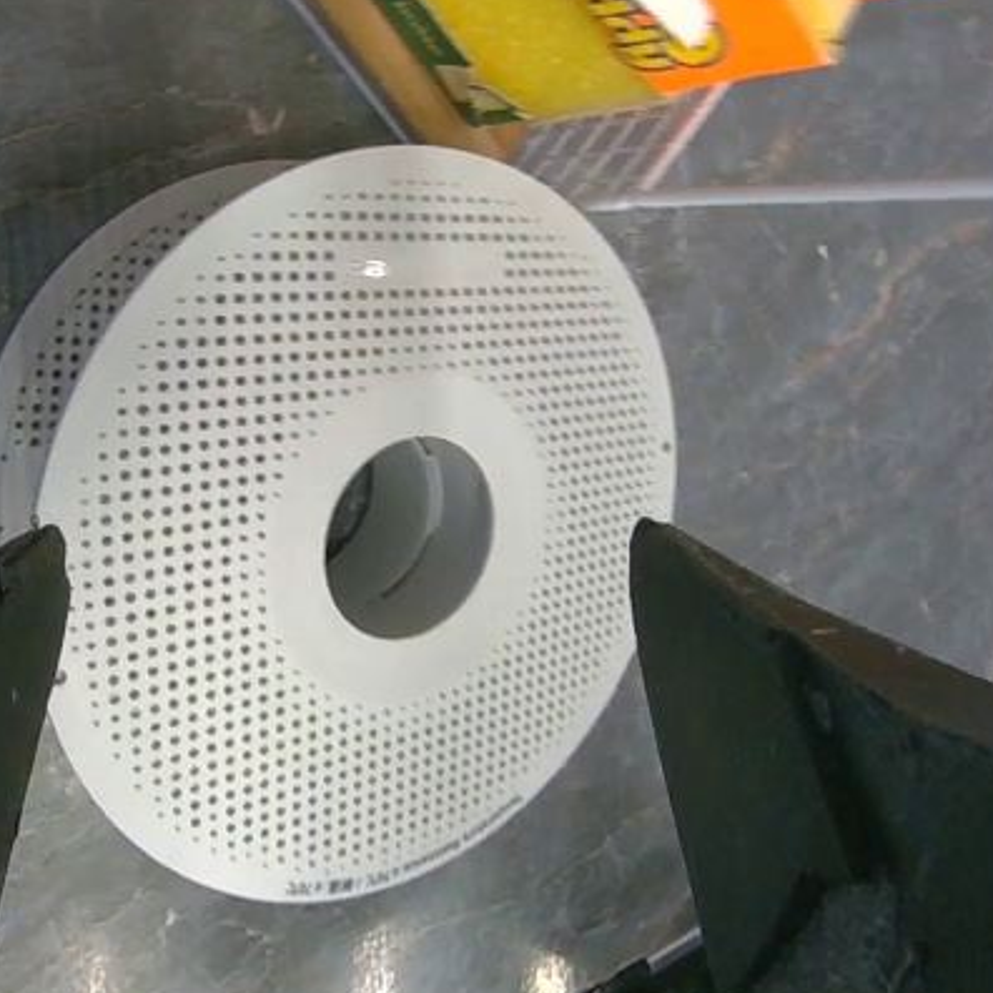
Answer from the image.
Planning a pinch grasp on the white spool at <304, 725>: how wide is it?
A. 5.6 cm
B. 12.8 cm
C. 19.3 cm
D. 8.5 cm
C
